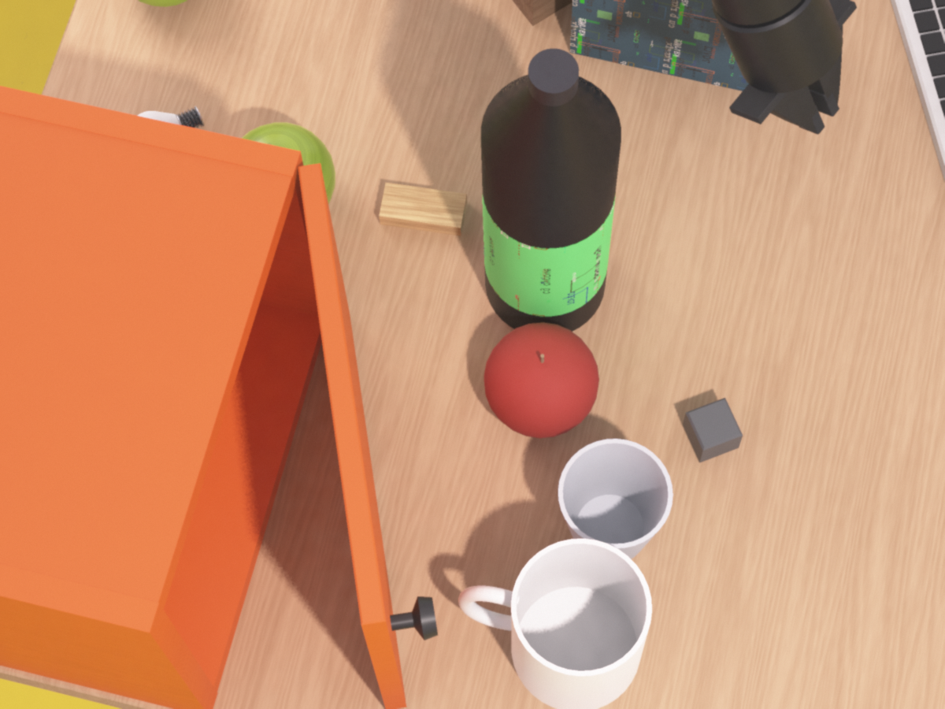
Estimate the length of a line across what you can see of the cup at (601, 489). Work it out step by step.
Physical size ~ 7.5 cm
Edges: (562, 475), (668, 513)
Apparent size = sqrt((668 - 562)**2 + (513 - 475)**2) = 113 px
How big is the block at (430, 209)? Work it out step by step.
Physical size ~ 6.2 cm
Edges: (381, 203), (464, 214)
Apparent size = sqrt((464 - 381)**2 + (214 - 203)**2) = 84 px
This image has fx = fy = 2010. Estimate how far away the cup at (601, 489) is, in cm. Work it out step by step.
Distance from the camera = focal length * physical size / apparent size = 2010 * 7.5 / 113 = 133.4 cm
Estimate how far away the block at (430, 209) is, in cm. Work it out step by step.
Distance from the camera = focal length * physical size / apparent size = 2010 * 6.2 / 84 = 148.4 cm
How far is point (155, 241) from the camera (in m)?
1.219
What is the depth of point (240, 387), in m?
1.426
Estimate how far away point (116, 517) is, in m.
1.156
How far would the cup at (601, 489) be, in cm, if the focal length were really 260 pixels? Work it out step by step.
Distance from the camera = focal length * physical size / apparent size = 260 * 7.5 / 113 = 17.3 cm
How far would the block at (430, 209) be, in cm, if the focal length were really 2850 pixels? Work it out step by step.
Distance from the camera = focal length * physical size / apparent size = 2850 * 6.2 / 84 = 210.4 cm
